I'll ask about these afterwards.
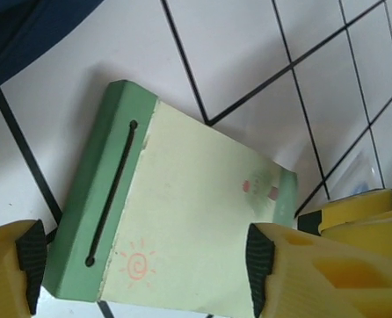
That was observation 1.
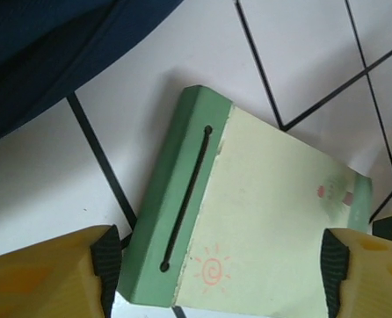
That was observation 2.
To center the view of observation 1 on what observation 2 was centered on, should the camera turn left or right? left
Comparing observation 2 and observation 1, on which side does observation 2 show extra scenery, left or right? left
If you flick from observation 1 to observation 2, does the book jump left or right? right
